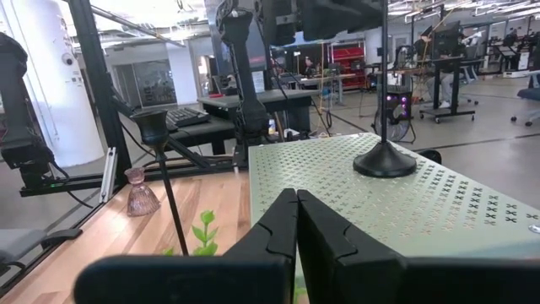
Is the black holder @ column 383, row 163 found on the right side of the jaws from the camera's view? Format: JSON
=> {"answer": true}
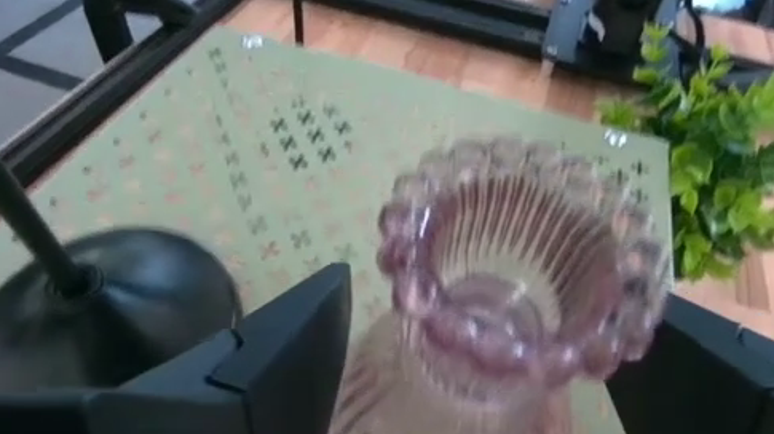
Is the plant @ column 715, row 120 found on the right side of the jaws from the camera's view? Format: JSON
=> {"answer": true}
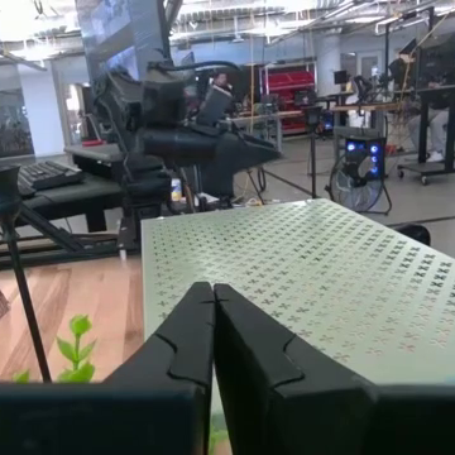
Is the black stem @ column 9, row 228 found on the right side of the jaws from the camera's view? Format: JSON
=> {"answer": false}
